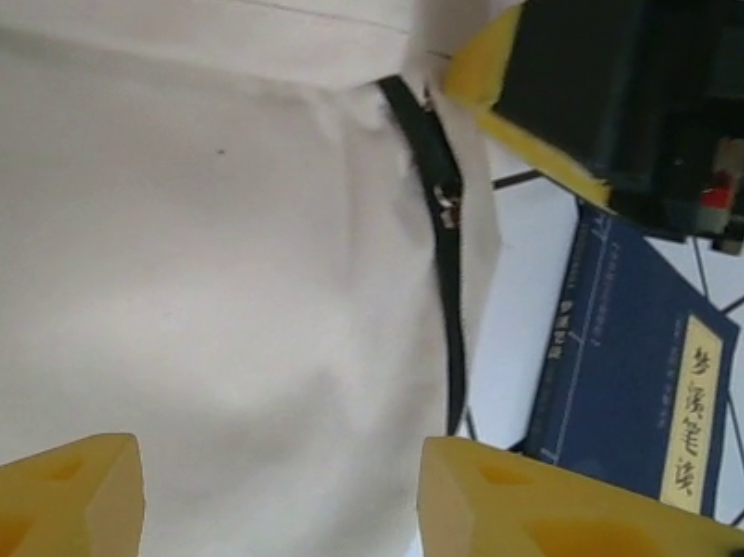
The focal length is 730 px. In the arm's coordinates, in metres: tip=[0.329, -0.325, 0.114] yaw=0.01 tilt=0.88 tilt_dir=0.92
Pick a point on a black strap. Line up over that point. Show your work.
Black strap: pixel (421, 128)
Spot straight below the gripper: (40, 414)
Gap right in the picture ≈ 0.118 m
Gap up in the picture ≈ 0.086 m
Picture right, in the arm's axes = (cos(yaw), sin(yaw)) = (cos(0.01), sin(0.01)) = (1.000, 0.010)
Picture up, in the arm's axes = (-sin(yaw), cos(yaw)) = (-0.010, 1.000)
Move = gap right · picture right + gap up · picture up = 0.118 · (1.000, 0.010) + 0.086 · (-0.010, 1.000) = (0.117, 0.087) m
Target = tip + move = (0.329, -0.325) + (0.117, 0.087) = (0.446, -0.238) m
Distance to move = √(0.117² + 0.087²) = 0.146 m
Lined up before the move (within 0.02 m)? 0.146 ≥ 0.02, so no
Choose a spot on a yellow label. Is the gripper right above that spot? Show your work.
Yellow label: pixel (685, 470)
Spot straight below the gripper: (40, 414)
Gap right in the picture ≈ 0.302 m
Gap up in the picture ≈ -0.041 m
Picture right, in the arm's axes = (cos(yaw), sin(yaw)) = (cos(0.01), sin(0.01)) = (1.000, 0.010)
Picture up, in the arm's axes = (-sin(yaw), cos(yaw)) = (-0.010, 1.000)
Move = gap right · picture right + gap up · picture up = 0.302 · (1.000, 0.010) + (-0.041) · (-0.010, 1.000) = (0.302, -0.038) m
Target = tip + move = (0.329, -0.325) + (0.302, -0.038) = (0.631, -0.363) m
Distance to move = √(0.302² + (-0.038)²) = 0.304 m
Lined up (within 0.02 m)? 0.304 ≥ 0.02, so no
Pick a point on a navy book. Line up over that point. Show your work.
Navy book: pixel (632, 400)
Spot straight below the gripper: (40, 414)
Gap right in the picture ≈ 0.261 m
Gap up in the picture ≈ -0.008 m
Picture right, in the arm's axes = (cos(yaw), sin(yaw)) = (cos(0.01), sin(0.01)) = (1.000, 0.010)
Picture up, in the arm's axes = (-sin(yaw), cos(yaw)) = (-0.010, 1.000)
Move = gap right · picture right + gap up · picture up = 0.261 · (1.000, 0.010) + (-0.008) · (-0.010, 1.000) = (0.261, -0.005) m
Target = tip + move = (0.329, -0.325) + (0.261, -0.005) = (0.590, -0.330) m
Distance to move = √(0.261² + (-0.005)²) = 0.261 m
Lined up before the move (within 0.02 m)? 0.261 ≥ 0.02, so no
